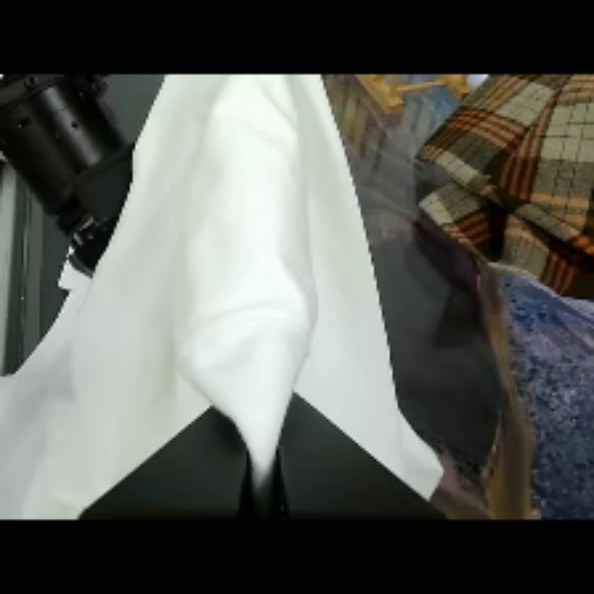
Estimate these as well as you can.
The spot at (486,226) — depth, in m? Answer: 0.67 m.
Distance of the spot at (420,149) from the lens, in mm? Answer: 781 mm.
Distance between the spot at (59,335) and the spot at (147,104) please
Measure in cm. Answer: 40 cm.
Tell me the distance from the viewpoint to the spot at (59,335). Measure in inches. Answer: 21 in.
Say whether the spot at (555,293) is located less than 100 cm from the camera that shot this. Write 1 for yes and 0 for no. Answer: 1
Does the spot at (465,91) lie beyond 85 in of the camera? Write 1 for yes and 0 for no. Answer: 0
